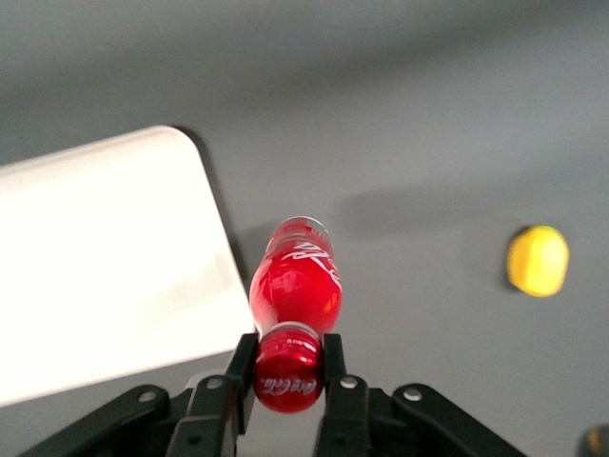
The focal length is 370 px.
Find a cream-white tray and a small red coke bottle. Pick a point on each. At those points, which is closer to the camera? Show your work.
Cream-white tray: pixel (104, 257), depth ≈ 40.8 cm
Small red coke bottle: pixel (296, 286), depth ≈ 18.1 cm
Comparison: 18.1 < 40.8
Closer to the camera: small red coke bottle
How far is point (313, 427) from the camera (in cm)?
49.0
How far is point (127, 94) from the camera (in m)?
0.366
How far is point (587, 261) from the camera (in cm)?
44.8
